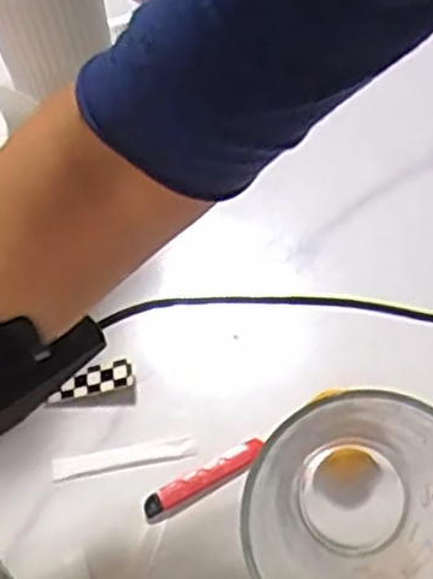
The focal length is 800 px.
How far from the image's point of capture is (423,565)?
0.325 m

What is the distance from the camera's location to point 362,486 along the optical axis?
0.455m

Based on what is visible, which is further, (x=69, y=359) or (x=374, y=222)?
(x=374, y=222)

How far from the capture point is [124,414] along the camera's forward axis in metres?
0.517

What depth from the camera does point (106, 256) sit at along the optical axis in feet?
1.123

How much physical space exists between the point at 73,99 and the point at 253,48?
0.094 meters

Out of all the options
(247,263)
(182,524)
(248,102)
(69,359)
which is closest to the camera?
(248,102)

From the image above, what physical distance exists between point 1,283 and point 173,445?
0.212 m

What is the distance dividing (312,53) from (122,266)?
13.7 centimetres

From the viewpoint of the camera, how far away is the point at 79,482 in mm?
498

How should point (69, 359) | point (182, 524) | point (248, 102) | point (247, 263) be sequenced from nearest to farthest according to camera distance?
point (248, 102), point (69, 359), point (182, 524), point (247, 263)

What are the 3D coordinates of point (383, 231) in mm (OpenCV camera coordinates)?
(124, -43, 592)

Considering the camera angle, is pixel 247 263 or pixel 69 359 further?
pixel 247 263

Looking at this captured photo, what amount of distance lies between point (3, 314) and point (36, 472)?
198mm

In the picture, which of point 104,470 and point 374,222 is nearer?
point 104,470

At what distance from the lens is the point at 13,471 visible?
506 mm

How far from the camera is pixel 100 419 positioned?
0.518 metres

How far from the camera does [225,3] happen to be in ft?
0.809

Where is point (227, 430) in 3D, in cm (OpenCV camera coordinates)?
(0.7, 8.7, 50.9)

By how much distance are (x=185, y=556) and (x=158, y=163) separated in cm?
25.9

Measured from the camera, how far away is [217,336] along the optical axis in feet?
1.781

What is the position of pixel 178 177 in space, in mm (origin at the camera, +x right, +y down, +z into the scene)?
(-15, -44, 314)

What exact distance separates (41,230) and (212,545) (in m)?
0.237
